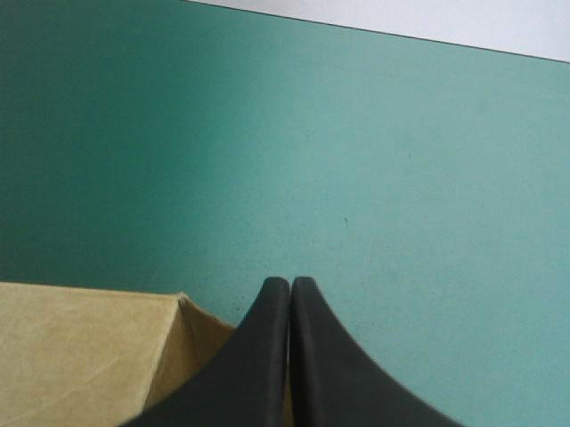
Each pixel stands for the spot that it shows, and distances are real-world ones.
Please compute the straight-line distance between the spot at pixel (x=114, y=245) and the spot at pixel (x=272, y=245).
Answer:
5.3 in
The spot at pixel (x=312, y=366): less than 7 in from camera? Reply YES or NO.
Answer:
YES
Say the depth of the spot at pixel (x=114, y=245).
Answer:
14.8 in
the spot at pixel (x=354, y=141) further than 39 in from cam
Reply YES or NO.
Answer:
NO
